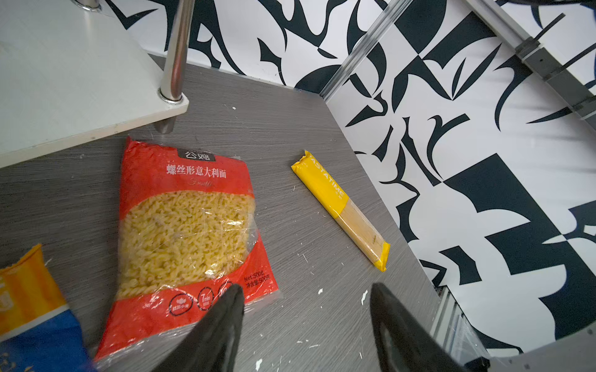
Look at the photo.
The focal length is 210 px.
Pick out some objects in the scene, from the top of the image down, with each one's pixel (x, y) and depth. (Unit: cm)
1. yellow spaghetti package: [335, 200]; 47.5 cm
2. red pasta bag: [188, 233]; 24.8 cm

